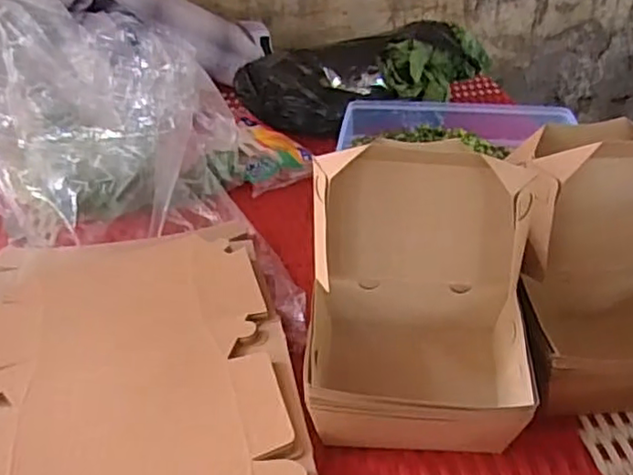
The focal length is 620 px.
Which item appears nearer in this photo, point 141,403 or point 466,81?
point 141,403

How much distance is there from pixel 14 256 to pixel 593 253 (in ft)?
1.647

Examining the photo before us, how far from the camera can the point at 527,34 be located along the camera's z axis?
126.2cm

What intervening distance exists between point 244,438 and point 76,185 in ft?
1.207

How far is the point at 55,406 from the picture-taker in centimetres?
43.8

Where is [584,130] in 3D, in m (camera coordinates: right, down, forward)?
(0.212, -0.085, 0.479)

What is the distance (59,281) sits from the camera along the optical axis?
552 mm

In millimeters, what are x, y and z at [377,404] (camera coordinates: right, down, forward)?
(39, 106, 393)

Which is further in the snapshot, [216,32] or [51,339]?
[216,32]

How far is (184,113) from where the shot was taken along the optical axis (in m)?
0.721

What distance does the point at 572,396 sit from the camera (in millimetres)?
437

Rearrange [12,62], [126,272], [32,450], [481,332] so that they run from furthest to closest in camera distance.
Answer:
[12,62]
[126,272]
[481,332]
[32,450]

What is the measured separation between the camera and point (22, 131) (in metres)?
0.664

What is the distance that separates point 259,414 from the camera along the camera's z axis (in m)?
0.420

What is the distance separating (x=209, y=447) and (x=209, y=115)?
43.3 cm

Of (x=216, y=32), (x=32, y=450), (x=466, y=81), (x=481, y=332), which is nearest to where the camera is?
(x=32, y=450)

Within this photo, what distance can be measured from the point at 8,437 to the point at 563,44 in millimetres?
1249

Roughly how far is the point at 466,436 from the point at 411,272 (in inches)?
4.48

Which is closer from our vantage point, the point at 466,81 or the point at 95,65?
the point at 95,65

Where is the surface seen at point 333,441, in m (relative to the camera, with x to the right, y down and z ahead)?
(0.011, 0.133, 0.406)

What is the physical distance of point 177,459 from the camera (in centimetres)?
40.0

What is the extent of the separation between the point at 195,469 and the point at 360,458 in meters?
0.109

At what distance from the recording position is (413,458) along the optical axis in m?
0.415
